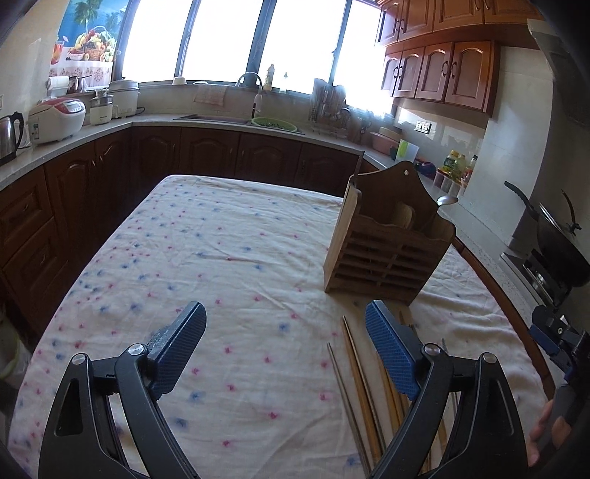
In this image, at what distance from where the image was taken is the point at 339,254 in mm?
267

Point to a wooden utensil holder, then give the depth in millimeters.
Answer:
(387, 242), 252 millimeters

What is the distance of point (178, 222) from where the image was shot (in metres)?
0.347

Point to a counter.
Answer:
[220, 123]

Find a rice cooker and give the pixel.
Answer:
[57, 118]

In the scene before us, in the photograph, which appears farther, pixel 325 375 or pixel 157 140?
pixel 157 140

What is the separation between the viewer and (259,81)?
139.1cm

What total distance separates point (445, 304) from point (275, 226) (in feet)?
1.107

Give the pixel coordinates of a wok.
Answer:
[554,235]

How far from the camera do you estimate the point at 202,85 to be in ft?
4.444

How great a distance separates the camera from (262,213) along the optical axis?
17.01 inches

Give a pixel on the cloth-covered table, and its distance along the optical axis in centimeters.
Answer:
[220, 257], 30.4 centimeters

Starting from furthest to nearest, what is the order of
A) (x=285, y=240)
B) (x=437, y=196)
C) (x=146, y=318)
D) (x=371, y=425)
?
(x=437, y=196)
(x=285, y=240)
(x=146, y=318)
(x=371, y=425)

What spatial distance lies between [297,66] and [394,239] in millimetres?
1917

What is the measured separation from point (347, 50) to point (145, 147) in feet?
5.846

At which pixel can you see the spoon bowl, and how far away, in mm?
(447, 200), 277 mm

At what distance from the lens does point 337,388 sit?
0.605 ft

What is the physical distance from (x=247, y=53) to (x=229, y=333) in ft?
6.747

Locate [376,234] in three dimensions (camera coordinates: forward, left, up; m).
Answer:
(0.248, -0.092, 0.006)

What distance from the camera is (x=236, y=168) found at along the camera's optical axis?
1.254 meters

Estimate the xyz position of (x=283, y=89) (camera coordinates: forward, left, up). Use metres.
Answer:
(1.537, 0.074, 1.194)

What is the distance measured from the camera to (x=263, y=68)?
149.0 cm

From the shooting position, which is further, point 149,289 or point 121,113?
point 121,113
